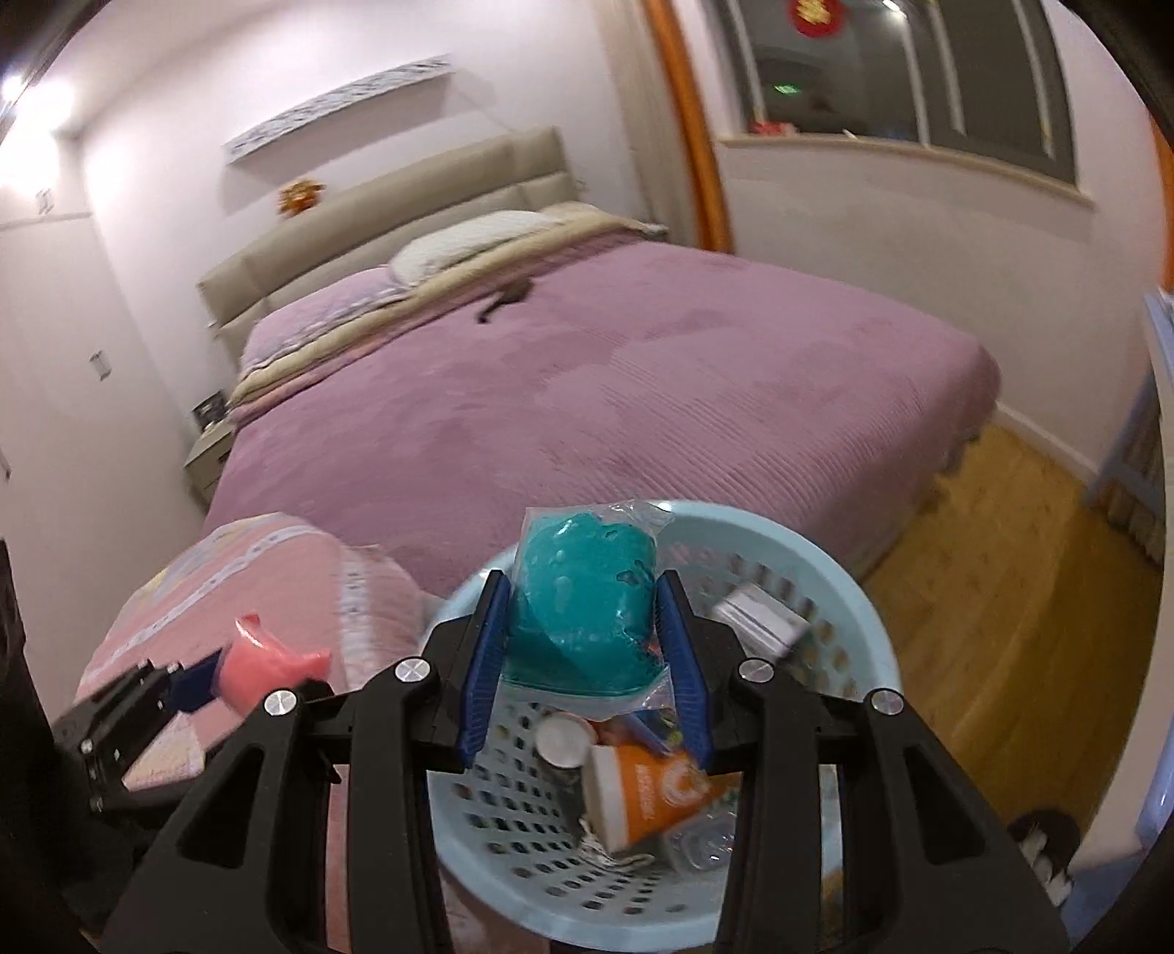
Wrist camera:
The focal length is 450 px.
**Question:** Could you tell me the width of the teal packet at (584, 613)?
(1) 3.6 cm
(2) 6.8 cm
**Answer:** 1

**Question:** Estimate the true distance between the teal packet at (584, 613) and the pink packet at (268, 665).
(1) 18.4 cm
(2) 12.4 cm
**Answer:** 2

**Question:** Which one's nearer, the teal packet at (584, 613) or the bed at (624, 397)?
(1) the teal packet
(2) the bed
**Answer:** 1

**Question:** Estimate the true distance between the small white box at (764, 621) and the bed.
(1) 33.8 cm
(2) 53.3 cm
**Answer:** 2

**Question:** Tell me which of the basket and the small white box is more distant from the lens.
(1) the small white box
(2) the basket
**Answer:** 1

**Question:** depth of the orange cup
(1) 27.2 cm
(2) 12.4 cm
**Answer:** 1

